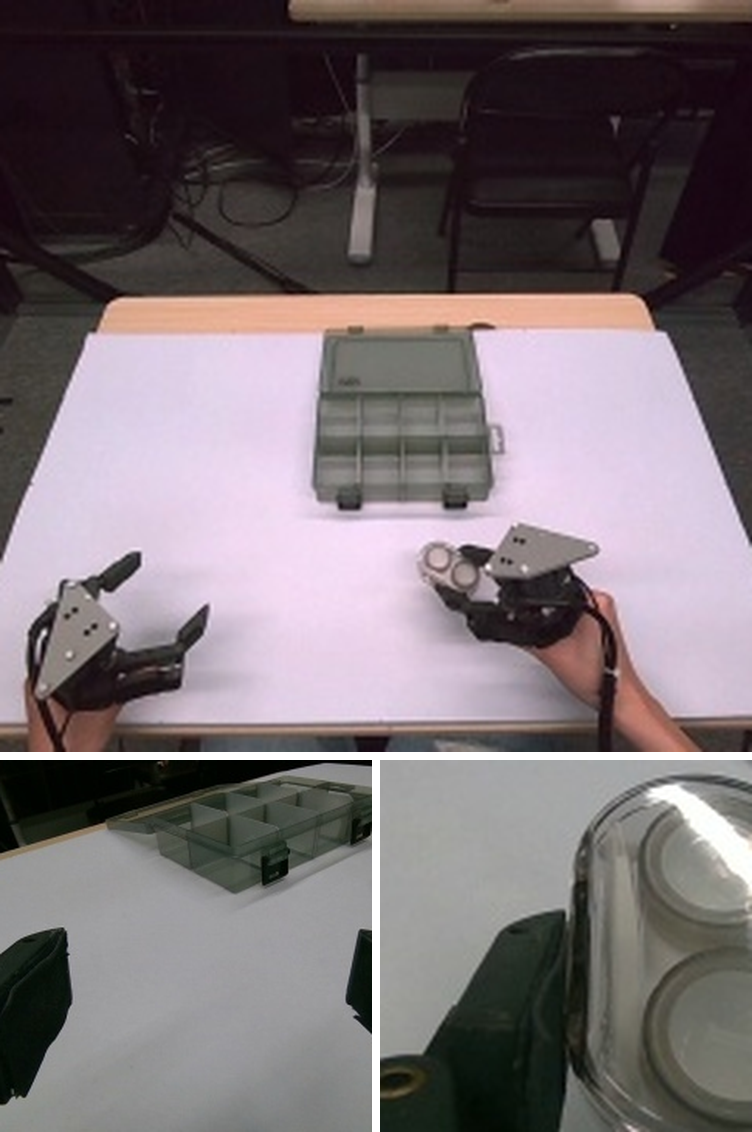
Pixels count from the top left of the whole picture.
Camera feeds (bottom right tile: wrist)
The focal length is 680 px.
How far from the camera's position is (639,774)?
20.5 cm

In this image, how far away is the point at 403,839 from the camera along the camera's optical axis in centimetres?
19.2

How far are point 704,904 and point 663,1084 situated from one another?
2.3cm

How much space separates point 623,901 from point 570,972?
0.039ft

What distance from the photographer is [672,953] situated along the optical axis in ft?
0.266

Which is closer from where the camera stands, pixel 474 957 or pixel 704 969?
pixel 704 969

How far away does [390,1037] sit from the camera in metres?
0.156

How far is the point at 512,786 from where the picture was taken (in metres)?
0.203

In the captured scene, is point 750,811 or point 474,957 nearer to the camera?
point 750,811

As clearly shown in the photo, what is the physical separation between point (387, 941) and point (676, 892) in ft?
0.343

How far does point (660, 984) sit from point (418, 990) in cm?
9.5

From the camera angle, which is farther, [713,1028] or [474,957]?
[474,957]

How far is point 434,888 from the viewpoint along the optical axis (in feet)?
0.595

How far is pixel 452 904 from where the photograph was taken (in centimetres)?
17.8

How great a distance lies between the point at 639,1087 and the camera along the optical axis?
7.6 cm

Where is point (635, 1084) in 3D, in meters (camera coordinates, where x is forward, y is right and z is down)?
(0.077, 0.008, 0.016)

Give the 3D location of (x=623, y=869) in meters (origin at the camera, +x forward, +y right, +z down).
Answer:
(0.088, 0.008, -0.010)

